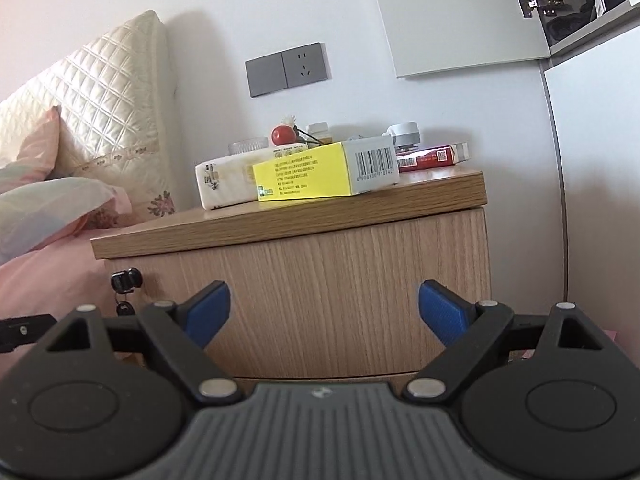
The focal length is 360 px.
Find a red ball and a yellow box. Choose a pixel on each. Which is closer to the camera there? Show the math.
Red ball: pixel (282, 134), depth ≈ 45.5 cm
Yellow box: pixel (312, 172), depth ≈ 28.5 cm
Depths: 28.5 < 45.5
Answer: yellow box
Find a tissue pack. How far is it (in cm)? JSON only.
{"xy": [226, 184], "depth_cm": 39.7}
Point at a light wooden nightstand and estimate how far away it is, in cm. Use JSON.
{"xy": [327, 282], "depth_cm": 29.0}
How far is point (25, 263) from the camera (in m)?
0.348
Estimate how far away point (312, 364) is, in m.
0.306
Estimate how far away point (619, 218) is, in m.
0.436
